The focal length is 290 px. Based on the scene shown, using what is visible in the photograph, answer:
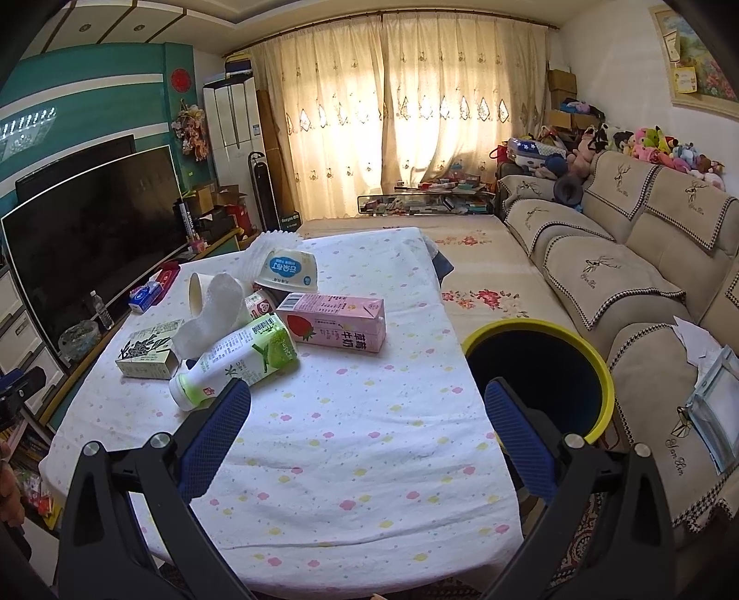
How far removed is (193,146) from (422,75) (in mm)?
2208

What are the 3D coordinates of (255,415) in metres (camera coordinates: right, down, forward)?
(-0.110, 0.111, 0.249)

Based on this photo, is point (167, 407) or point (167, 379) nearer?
point (167, 407)

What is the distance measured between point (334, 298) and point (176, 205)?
2.21 m

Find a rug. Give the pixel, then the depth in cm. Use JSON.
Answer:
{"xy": [481, 277], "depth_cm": 141.4}

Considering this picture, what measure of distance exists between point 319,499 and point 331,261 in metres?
0.39

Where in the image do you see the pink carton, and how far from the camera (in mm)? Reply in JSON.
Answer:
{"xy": [337, 321], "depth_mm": 299}

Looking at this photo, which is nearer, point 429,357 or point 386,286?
point 429,357

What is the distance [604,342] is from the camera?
72.1 cm

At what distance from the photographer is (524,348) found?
0.39 metres

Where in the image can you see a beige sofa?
(624, 259)

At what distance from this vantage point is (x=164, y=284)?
514 millimetres

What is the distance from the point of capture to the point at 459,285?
4.514ft

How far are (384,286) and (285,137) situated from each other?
9.397 ft

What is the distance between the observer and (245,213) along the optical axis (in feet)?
7.75

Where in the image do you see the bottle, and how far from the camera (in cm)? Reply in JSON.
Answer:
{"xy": [231, 363], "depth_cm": 25.2}

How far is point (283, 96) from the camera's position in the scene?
2278 millimetres

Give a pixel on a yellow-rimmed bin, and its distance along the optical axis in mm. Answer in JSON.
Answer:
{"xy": [541, 369], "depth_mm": 383}

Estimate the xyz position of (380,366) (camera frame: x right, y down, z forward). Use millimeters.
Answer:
(14, 67, 292)

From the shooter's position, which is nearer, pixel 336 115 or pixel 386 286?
pixel 386 286

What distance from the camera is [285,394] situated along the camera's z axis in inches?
10.65

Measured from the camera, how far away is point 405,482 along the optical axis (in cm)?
18.4
